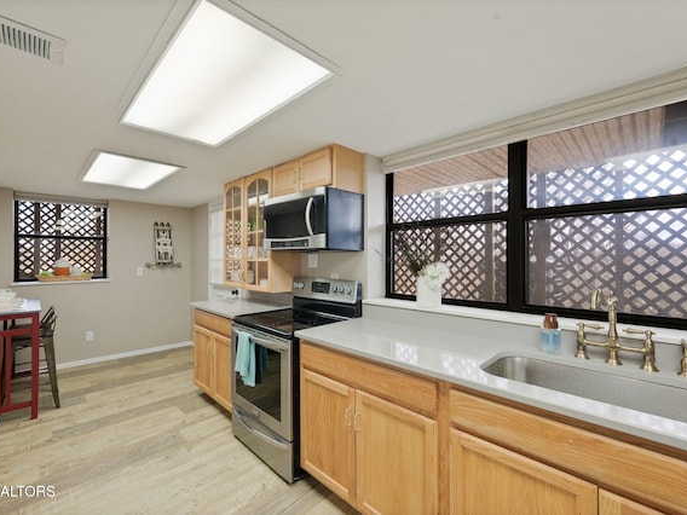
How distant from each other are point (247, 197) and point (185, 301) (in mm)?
2617

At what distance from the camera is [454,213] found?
225cm

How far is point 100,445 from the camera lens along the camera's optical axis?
2.22 metres

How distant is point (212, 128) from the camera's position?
1935 millimetres

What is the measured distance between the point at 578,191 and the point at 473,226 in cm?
59

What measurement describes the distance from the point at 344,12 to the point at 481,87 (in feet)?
2.64

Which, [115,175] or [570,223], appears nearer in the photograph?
[570,223]

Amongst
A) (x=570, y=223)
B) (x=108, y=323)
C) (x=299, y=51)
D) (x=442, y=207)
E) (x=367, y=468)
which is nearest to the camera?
(x=299, y=51)

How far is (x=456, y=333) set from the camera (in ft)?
6.23

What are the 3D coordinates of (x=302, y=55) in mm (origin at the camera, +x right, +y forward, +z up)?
(-158, 1209, 776)

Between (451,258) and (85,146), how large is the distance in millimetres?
2717

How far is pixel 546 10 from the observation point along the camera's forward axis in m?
1.04

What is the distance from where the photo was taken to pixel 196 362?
120 inches

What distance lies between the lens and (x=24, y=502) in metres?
1.69

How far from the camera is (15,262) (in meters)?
3.54

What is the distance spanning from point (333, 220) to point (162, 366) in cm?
317

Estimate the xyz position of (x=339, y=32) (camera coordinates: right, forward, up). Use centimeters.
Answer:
(-2, 111, 79)

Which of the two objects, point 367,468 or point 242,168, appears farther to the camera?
point 242,168

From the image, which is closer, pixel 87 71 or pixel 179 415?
pixel 87 71

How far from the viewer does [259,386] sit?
2134 millimetres

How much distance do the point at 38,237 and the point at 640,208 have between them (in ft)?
18.3

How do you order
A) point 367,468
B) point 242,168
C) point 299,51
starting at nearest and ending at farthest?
point 299,51
point 367,468
point 242,168

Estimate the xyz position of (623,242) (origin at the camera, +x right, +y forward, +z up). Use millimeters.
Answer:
(1440, 1690, 78)
